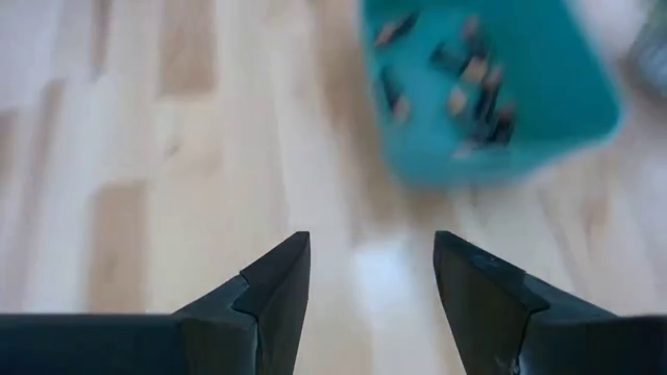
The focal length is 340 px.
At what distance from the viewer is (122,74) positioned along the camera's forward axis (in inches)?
11.06

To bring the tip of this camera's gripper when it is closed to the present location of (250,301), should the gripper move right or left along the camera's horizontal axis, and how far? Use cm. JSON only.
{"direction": "left", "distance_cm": 2.7}

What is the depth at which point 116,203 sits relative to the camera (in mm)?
237

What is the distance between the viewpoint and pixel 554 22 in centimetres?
24.6

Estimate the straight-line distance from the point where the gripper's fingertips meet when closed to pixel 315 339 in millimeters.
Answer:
131

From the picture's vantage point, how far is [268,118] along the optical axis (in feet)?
0.903

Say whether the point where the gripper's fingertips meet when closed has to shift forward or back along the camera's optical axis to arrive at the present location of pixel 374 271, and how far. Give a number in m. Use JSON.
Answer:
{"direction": "forward", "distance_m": 0.124}

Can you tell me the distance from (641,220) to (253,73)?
337 millimetres

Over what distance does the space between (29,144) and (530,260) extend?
0.380 m

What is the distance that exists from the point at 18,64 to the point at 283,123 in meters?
0.225

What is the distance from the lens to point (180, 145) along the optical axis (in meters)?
0.259

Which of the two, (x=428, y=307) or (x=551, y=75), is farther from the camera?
(x=551, y=75)

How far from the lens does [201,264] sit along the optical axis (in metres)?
0.226

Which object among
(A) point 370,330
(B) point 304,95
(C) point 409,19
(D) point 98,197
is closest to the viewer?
(A) point 370,330

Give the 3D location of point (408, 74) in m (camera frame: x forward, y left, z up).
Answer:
(0.301, -0.063, 0.103)

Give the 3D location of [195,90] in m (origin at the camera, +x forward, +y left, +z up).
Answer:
(0.280, 0.118, 0.083)

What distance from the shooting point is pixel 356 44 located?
0.314 metres

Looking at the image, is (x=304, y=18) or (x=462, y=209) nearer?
(x=462, y=209)

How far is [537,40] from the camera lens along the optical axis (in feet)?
0.858

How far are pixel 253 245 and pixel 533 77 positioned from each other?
25.0 cm

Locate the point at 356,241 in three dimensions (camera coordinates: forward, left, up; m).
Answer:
(0.241, -0.014, -0.037)

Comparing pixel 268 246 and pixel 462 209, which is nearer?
pixel 268 246

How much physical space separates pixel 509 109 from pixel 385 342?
211mm

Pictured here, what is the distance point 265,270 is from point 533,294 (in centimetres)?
5.6

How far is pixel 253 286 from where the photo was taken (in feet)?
0.228

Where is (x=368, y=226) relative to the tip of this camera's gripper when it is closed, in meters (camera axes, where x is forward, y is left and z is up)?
(0.136, -0.012, -0.008)

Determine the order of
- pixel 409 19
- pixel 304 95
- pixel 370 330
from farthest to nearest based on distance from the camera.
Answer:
pixel 409 19, pixel 304 95, pixel 370 330
